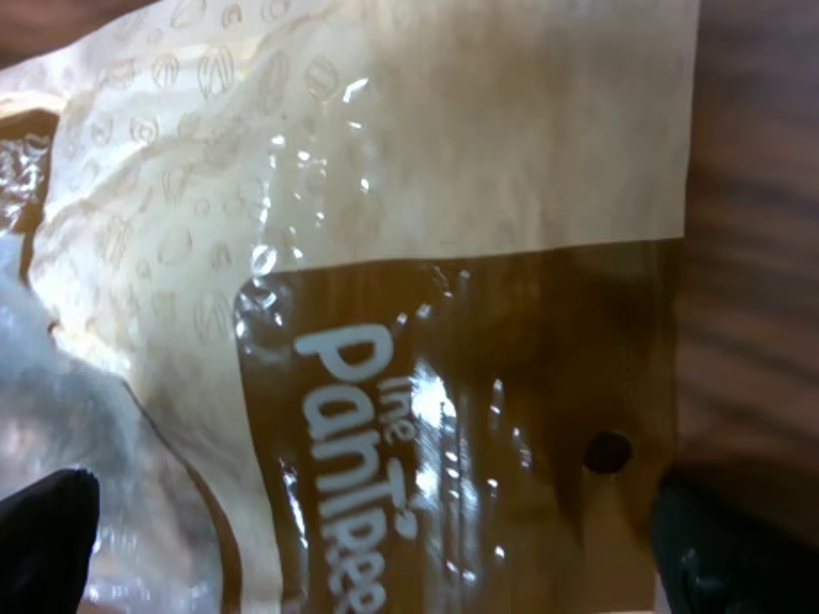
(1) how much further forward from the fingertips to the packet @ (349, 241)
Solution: 0.009 m.
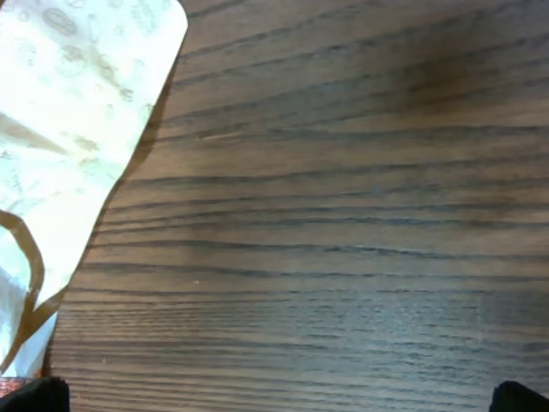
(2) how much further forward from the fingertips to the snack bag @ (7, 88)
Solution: 0.065 m.
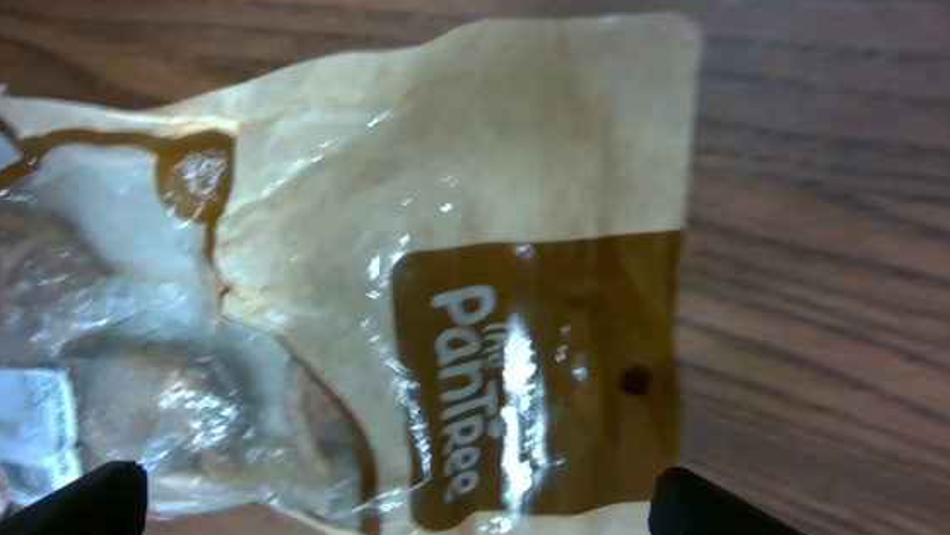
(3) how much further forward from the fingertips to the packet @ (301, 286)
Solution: 0.057 m.
